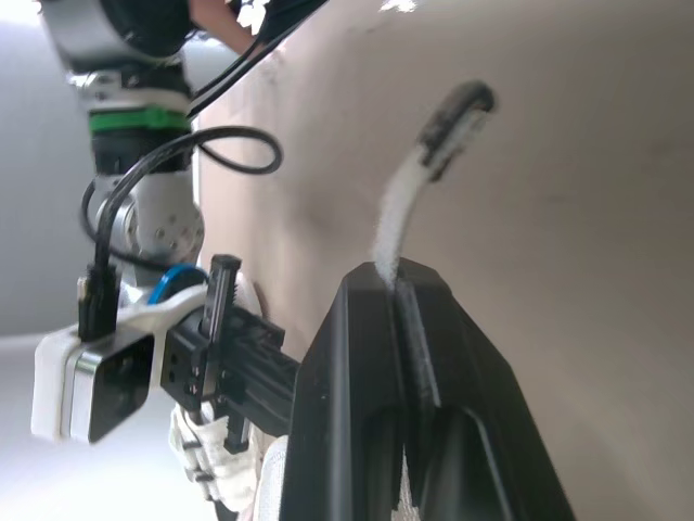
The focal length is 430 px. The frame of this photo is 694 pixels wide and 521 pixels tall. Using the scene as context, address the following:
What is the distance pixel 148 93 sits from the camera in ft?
0.818

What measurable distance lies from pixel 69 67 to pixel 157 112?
0.056m

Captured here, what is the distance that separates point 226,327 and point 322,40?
20.2 centimetres

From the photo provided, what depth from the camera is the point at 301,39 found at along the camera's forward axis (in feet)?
1.043

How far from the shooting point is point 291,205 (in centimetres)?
33.9

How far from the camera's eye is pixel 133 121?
248mm

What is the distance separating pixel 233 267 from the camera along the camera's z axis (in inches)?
8.20

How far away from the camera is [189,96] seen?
28.4 centimetres

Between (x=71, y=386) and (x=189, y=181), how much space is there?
0.456 ft

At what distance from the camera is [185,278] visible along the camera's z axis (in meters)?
0.247

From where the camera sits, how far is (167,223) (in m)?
0.252

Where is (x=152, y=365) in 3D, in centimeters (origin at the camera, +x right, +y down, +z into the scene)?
(-9.6, 5.2, 20.8)

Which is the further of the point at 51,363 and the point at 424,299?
the point at 51,363

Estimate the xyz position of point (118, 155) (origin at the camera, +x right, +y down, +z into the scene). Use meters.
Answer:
(-0.136, -0.060, 0.252)

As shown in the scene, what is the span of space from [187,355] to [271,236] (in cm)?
19.5

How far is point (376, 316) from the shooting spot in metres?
0.069

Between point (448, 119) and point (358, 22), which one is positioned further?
point (358, 22)

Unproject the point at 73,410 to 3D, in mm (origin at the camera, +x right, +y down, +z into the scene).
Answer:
(-111, 62, 170)

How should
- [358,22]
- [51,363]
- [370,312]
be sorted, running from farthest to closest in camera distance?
1. [358,22]
2. [51,363]
3. [370,312]

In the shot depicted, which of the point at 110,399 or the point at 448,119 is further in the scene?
the point at 110,399

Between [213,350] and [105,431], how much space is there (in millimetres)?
54

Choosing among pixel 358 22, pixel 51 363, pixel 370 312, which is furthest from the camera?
pixel 358 22

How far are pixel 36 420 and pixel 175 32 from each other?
8.51 inches
